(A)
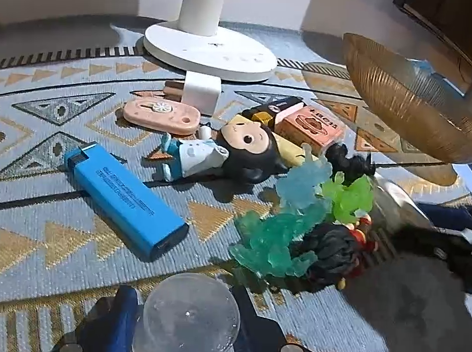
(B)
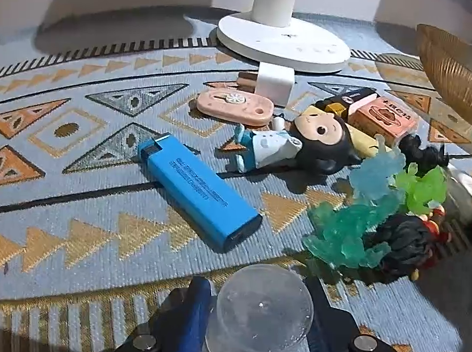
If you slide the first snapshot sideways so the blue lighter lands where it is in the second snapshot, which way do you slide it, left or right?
right

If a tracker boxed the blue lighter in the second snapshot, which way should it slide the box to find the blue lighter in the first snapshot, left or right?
left

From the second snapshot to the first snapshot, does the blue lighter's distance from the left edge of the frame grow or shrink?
shrink

